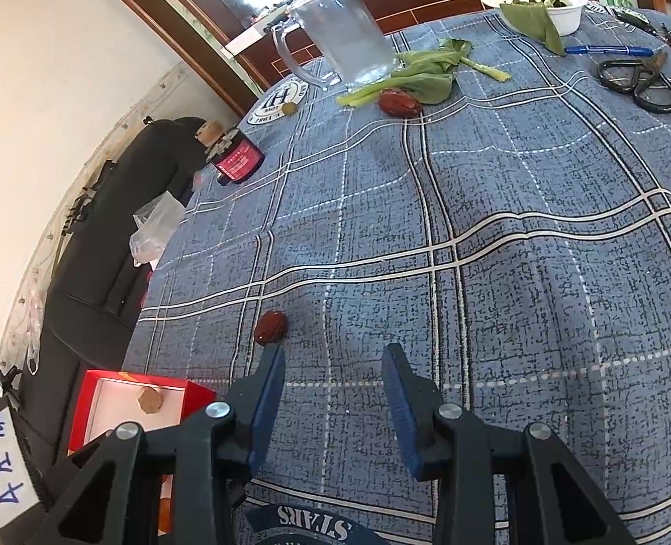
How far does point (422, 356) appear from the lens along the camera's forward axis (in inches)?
6.10

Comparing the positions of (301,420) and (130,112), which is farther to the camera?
(130,112)

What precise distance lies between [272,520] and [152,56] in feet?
5.844

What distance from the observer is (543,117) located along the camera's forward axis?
18.3 centimetres

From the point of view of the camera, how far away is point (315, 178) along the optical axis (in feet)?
0.961

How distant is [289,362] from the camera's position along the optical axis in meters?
0.200

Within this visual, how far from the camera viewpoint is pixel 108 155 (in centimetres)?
101.7

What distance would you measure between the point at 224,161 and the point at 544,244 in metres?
0.357

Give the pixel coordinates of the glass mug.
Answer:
(350, 34)

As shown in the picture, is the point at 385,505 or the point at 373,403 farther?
the point at 373,403

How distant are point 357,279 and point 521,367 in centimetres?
11.7

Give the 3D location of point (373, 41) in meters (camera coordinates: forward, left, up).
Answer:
(0.281, -0.045, 0.266)

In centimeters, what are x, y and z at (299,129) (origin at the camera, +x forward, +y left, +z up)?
(37.6, 4.6, 18.8)

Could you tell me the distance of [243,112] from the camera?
4.272ft

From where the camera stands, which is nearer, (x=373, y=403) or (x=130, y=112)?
(x=373, y=403)

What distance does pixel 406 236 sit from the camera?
7.92 inches

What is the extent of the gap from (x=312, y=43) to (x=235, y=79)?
0.592 m

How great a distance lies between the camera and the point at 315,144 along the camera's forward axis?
0.328m
